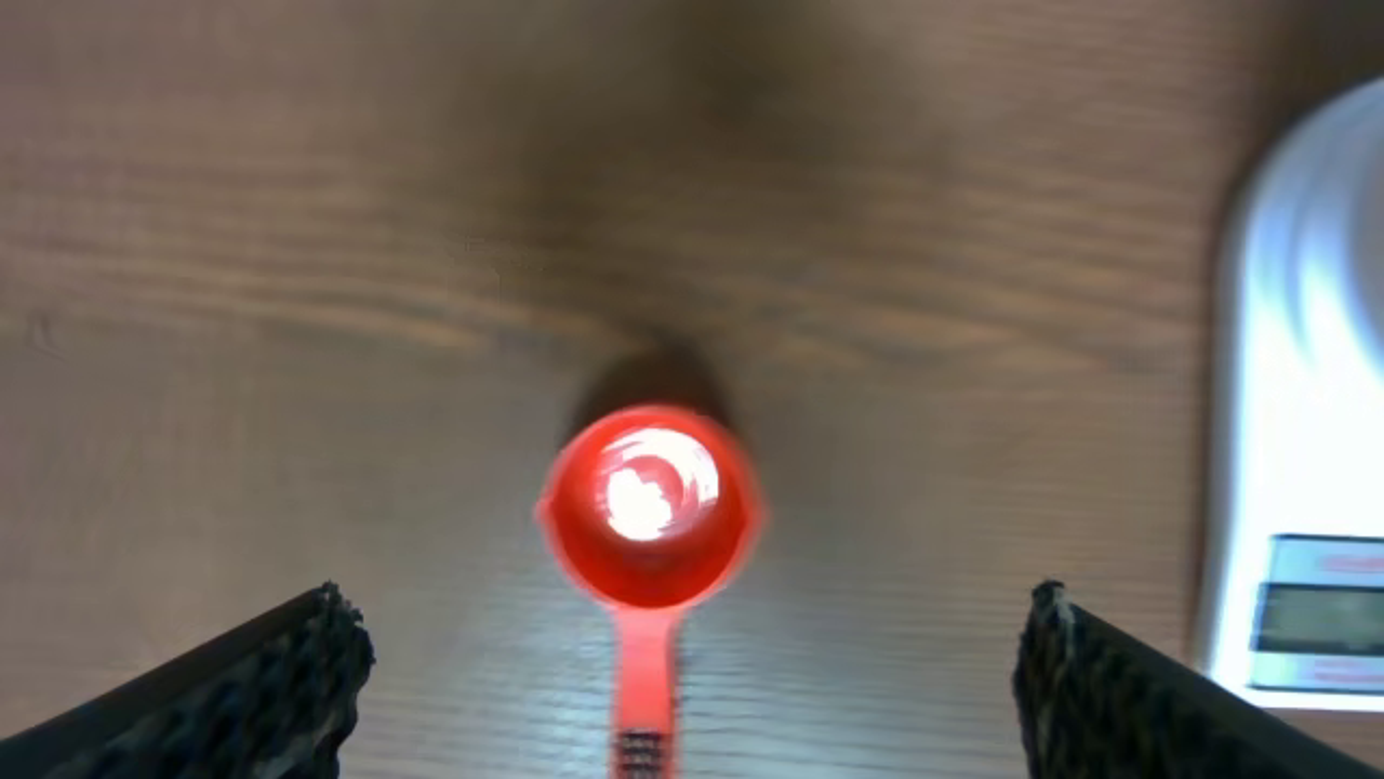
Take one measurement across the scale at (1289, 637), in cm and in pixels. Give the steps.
Real span: about 19.5 cm
Edges: (1291, 137), (1291, 706)
Span in pixels = 706 - 137 = 569 px
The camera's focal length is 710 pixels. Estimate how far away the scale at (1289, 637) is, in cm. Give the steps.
Depth = focal length * real span / span in pixels = 710 * 19.5 / 569 = 24.3 cm
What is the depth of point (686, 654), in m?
0.247
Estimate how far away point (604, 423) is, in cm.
21.6
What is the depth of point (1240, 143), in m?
0.255
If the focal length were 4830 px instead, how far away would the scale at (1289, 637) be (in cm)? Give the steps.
Depth = focal length * real span / span in pixels = 4830 * 19.5 / 569 = 165.5 cm
